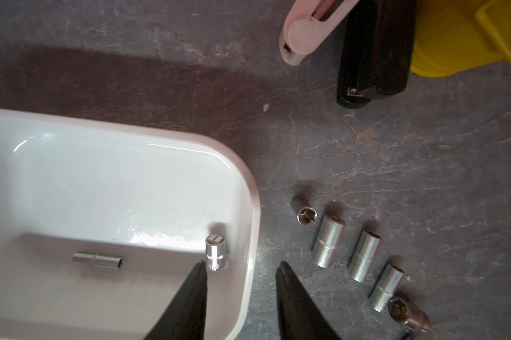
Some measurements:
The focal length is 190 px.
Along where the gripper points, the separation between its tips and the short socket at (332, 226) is 8 centimetres.
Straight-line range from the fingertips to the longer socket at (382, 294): 20 centimetres.
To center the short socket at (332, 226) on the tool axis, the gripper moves 9 centimetres right and 4 centimetres down.
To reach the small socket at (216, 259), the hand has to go left.
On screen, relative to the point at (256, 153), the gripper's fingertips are lower.
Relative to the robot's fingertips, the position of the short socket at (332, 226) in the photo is higher.
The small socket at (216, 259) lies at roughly 19 centimetres from the camera.
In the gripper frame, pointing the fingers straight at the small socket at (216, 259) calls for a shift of 2 centimetres left and 8 centimetres down.
